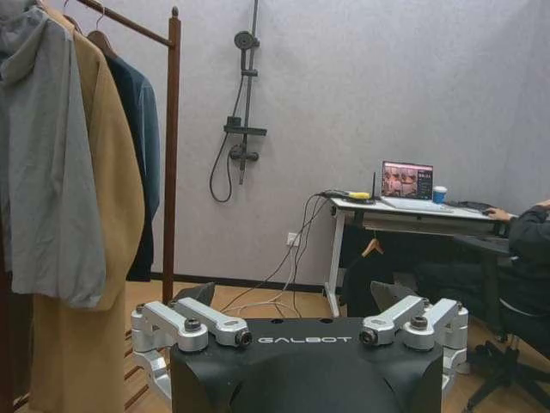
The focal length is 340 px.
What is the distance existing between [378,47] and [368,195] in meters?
1.002

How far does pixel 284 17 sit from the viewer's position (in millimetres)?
2173

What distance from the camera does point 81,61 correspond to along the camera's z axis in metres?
0.841

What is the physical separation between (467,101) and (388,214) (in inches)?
41.82

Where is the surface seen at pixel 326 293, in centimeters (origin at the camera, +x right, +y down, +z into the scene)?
(34.6, 57.1, 234.2)

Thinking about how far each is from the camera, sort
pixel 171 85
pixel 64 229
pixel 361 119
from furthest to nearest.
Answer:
pixel 361 119, pixel 171 85, pixel 64 229

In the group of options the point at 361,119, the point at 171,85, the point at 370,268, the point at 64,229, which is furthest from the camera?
the point at 361,119

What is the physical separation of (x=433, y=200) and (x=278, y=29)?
4.970 ft

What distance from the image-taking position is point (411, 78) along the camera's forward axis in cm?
226.1

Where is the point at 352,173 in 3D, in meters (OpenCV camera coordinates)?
(0.529, -0.263, 2.367)

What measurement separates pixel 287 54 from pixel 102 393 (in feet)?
6.793

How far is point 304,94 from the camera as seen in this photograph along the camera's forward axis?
7.423ft

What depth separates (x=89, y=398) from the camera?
954mm

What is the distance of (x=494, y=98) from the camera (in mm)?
2296

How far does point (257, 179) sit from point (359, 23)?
47.88 inches

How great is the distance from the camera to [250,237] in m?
2.432

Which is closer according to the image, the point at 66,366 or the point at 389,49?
the point at 66,366

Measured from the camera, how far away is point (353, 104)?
228.2 centimetres

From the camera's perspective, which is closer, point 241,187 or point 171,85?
point 171,85

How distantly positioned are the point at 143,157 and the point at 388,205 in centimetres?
148.8

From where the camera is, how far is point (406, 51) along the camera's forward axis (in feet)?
7.310

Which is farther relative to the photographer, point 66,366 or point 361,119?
point 361,119

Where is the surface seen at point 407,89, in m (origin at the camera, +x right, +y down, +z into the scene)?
(0.882, -0.816, 2.273)
